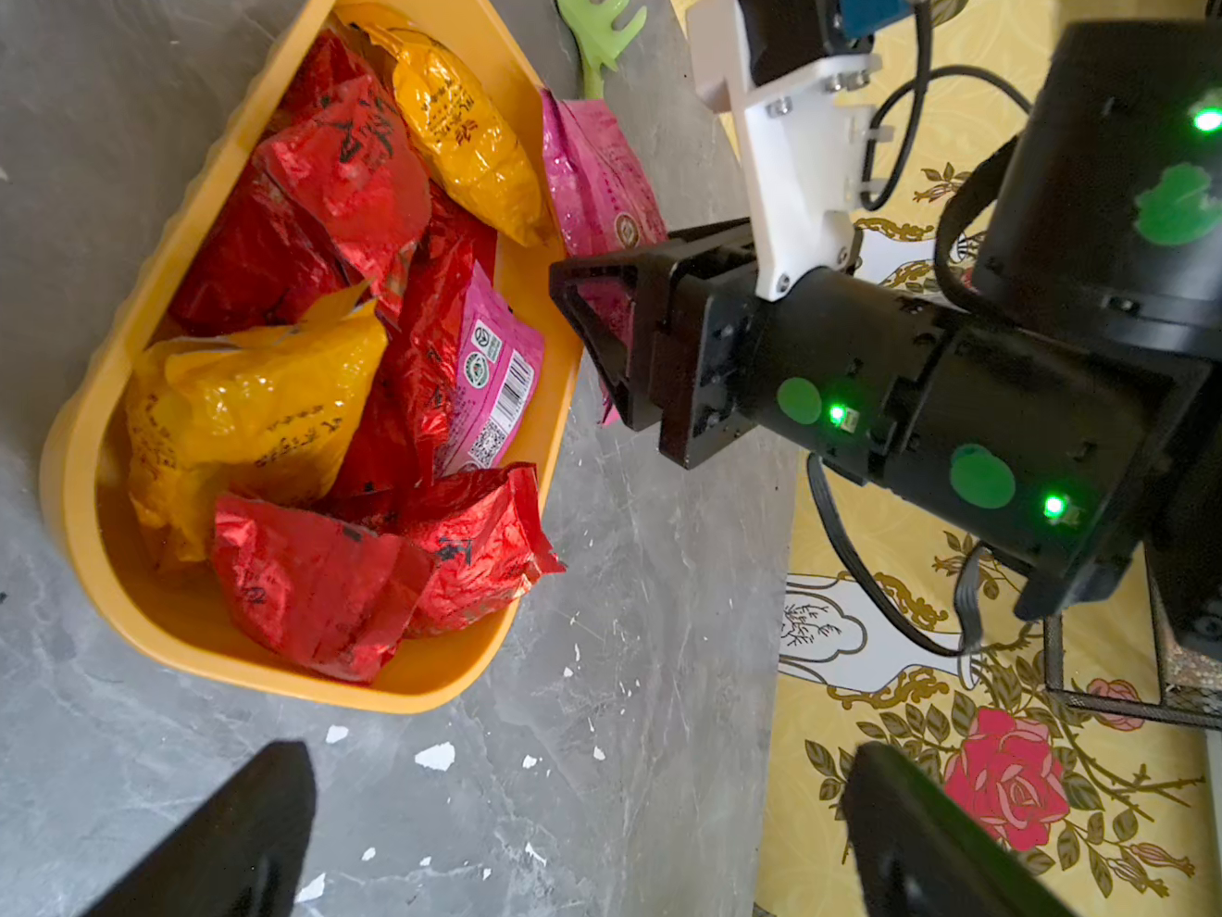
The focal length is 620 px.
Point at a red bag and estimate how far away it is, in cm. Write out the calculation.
Location: (320, 584)
Endpoints: (214, 564), (409, 619)
Apparent span = √((409 − 214)² + (619 − 564)²) = 203 px
True span ≈ 5.2 cm
Distance from the camera = focal length × true span ÷ apparent span = 620 × 5.2 ÷ 203 = 15.9 cm
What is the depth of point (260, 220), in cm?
18.4
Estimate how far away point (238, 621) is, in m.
0.17
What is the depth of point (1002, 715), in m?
0.68
